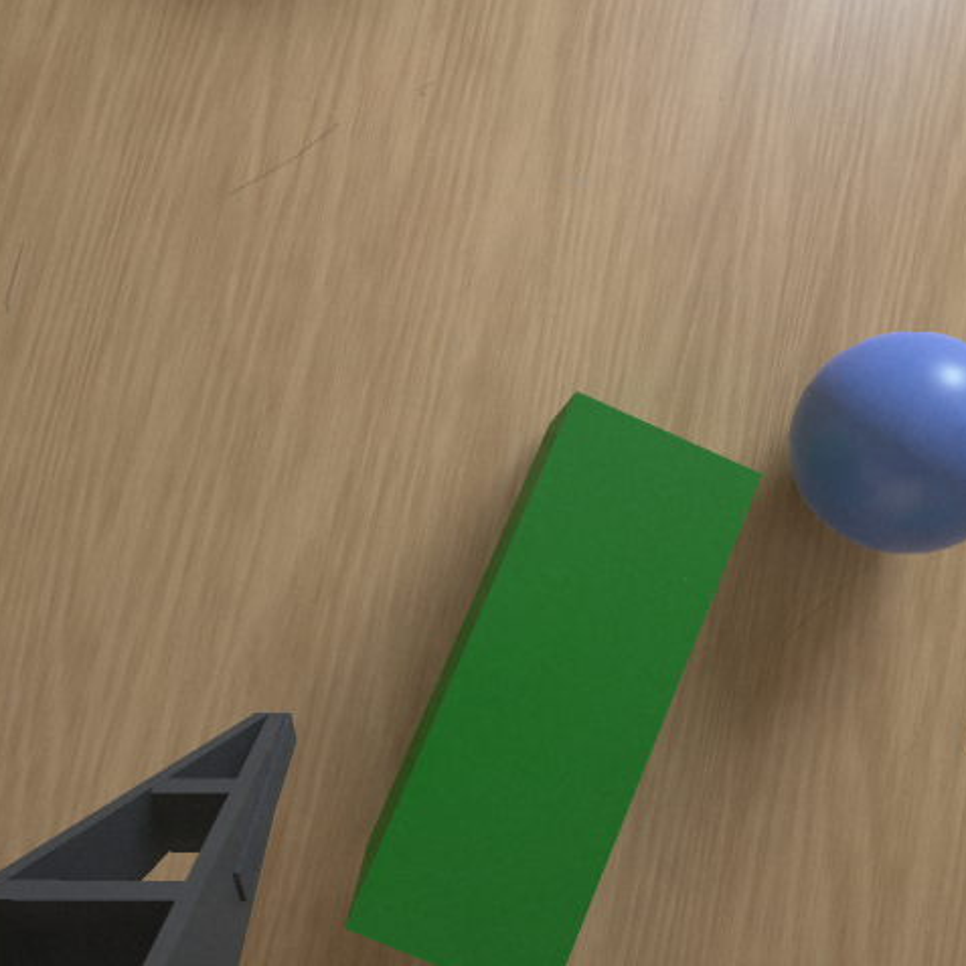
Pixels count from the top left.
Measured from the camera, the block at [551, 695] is 13.7 centimetres away.
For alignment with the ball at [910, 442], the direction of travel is right.
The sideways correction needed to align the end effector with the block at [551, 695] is 0.7 centimetres left.
